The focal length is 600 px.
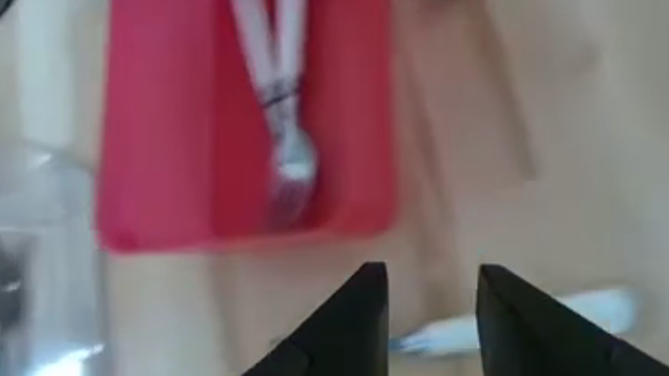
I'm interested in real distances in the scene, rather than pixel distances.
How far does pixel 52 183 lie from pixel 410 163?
0.236 m

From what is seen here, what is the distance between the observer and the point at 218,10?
0.349m

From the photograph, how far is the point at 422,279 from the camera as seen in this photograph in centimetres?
26.5

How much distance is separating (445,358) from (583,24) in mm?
158

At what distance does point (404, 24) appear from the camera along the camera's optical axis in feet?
0.968

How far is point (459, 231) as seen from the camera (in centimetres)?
26.2

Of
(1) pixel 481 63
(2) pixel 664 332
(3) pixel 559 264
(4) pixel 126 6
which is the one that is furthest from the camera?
(4) pixel 126 6

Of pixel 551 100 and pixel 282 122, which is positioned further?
pixel 282 122

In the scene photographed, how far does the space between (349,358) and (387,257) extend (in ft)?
0.681

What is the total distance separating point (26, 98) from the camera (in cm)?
41.2

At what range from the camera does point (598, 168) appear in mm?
241

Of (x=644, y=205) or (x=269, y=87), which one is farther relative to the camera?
(x=269, y=87)

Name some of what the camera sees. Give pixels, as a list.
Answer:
- white-handled fork (596, 310)

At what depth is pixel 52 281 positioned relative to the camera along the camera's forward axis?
0.367m

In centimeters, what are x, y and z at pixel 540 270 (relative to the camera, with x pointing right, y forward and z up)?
(8.6, 24.3, -3.4)

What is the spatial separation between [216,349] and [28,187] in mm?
180

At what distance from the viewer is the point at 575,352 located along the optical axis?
0.069 meters

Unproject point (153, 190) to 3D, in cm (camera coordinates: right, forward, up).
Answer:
(-8.7, 29.7, -0.1)
